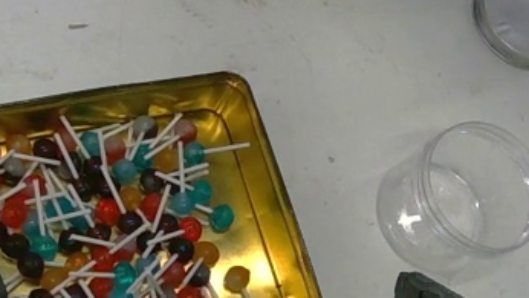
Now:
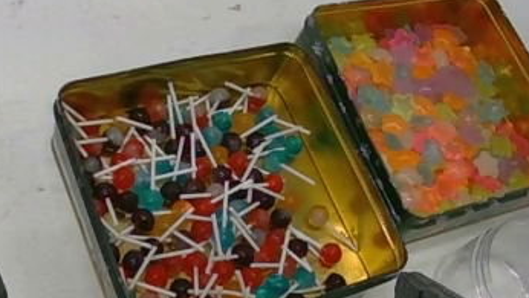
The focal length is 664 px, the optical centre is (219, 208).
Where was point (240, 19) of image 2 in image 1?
out of view
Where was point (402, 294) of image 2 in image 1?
on the gripper
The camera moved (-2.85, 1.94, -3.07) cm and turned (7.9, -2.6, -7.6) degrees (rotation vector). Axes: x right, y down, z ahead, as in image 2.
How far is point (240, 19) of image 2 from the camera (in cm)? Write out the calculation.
Same point in image 1: out of view, so can't triangulate
Estimated depth ≈ 51.0 cm
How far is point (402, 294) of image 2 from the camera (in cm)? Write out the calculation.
Same point in image 1: it moves with the camera, so can't triangulate
Estimated depth ≈ 14.3 cm
